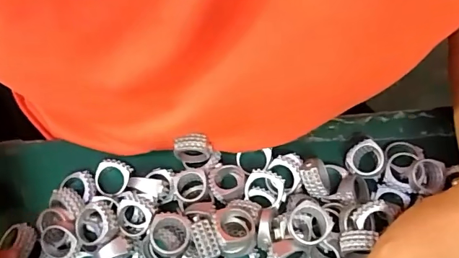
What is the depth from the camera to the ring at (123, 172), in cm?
28.0
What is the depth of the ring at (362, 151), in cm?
27.4
